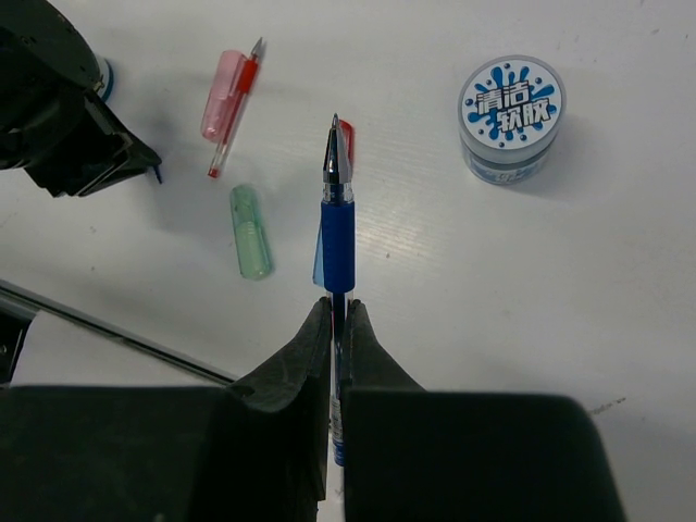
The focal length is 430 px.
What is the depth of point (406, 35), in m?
0.356
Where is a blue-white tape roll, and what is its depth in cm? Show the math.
Position in the image: (511, 103)
Edges: (511, 56), (511, 181)
Size in the image = 181 - 56 = 125 px
Real size ≈ 8.2 cm
Distance = focal length * real size / size in the image = 430 * 8.2 / 125 = 28.2 cm
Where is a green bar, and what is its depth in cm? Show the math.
Position in the image: (250, 231)
Edges: (239, 184), (258, 279)
Size in the image = sqrt((258 - 239)^2 + (279 - 184)^2) = 97 px
Real size ≈ 8.7 cm
Distance = focal length * real size / size in the image = 430 * 8.7 / 97 = 38.6 cm
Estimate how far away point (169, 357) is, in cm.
39.1
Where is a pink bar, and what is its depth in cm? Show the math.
Position in the image: (225, 94)
Edges: (208, 139), (234, 52)
Size in the image = sqrt((234 - 208)^2 + (139 - 52)^2) = 91 px
Real size ≈ 8.4 cm
Distance = focal length * real size / size in the image = 430 * 8.4 / 91 = 39.7 cm
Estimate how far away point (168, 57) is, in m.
0.426
